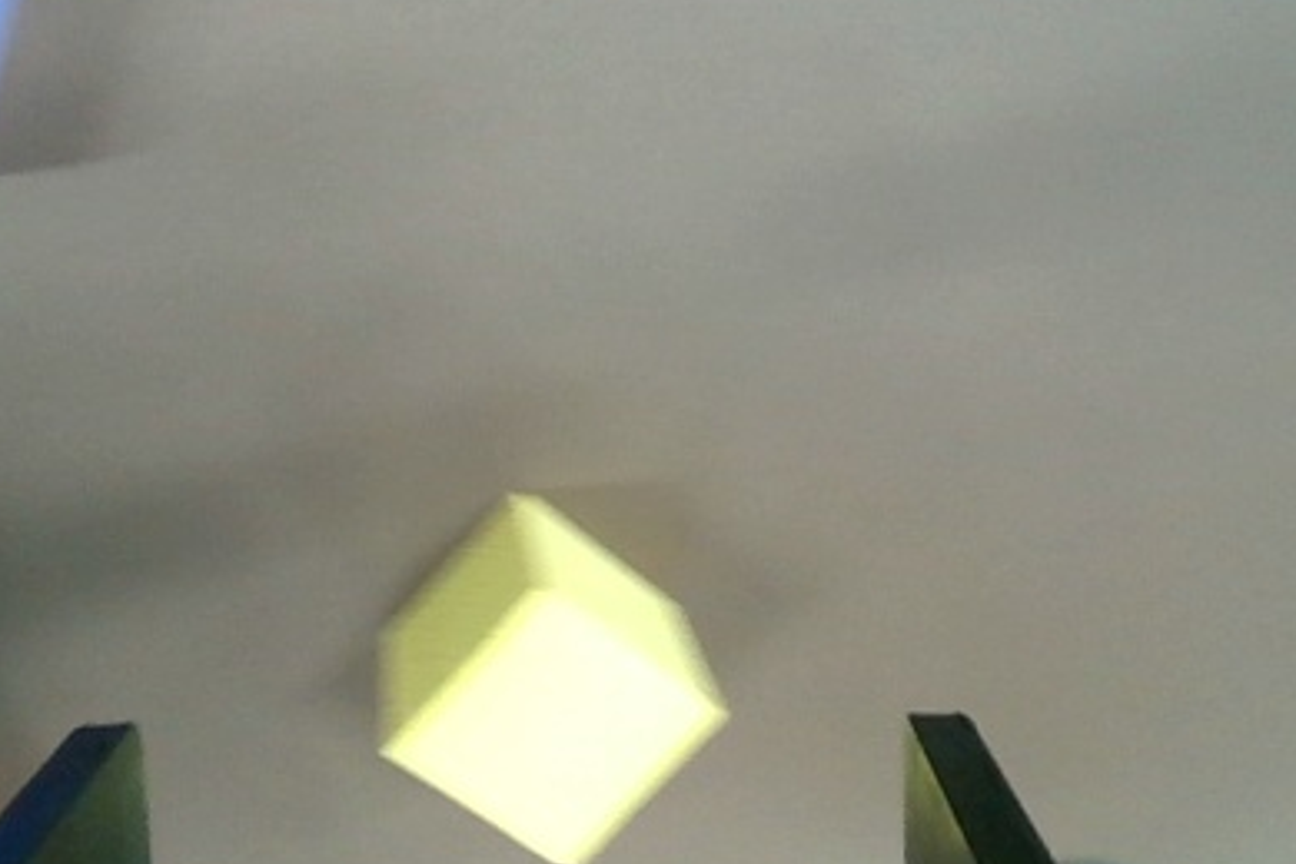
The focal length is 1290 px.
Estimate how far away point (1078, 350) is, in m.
0.395
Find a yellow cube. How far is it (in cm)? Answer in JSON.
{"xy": [549, 692], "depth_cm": 33.0}
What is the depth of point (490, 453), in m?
0.374
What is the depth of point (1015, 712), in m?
0.426
